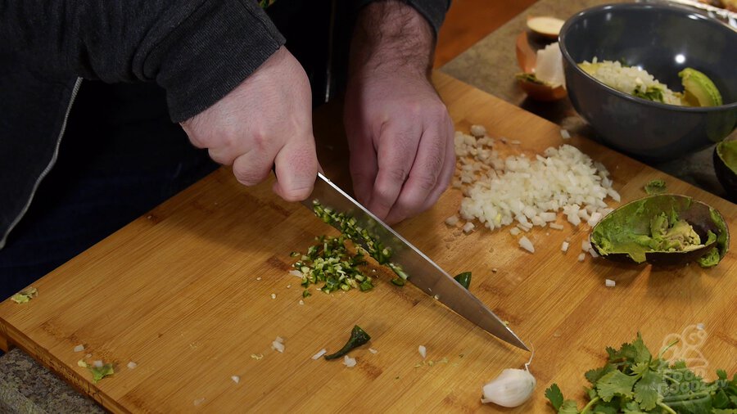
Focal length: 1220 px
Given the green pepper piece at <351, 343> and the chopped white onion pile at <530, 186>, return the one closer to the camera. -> The green pepper piece.
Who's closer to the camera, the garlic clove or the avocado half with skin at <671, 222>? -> The garlic clove.
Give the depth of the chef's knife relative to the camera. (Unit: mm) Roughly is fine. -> ~855 millimetres.
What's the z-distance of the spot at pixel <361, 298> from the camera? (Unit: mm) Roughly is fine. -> ~869 millimetres.
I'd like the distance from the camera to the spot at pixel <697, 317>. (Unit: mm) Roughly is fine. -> ~869 millimetres.
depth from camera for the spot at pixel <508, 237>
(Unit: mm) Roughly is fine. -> ~928 millimetres.
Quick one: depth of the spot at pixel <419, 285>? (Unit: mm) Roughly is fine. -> ~872 millimetres.
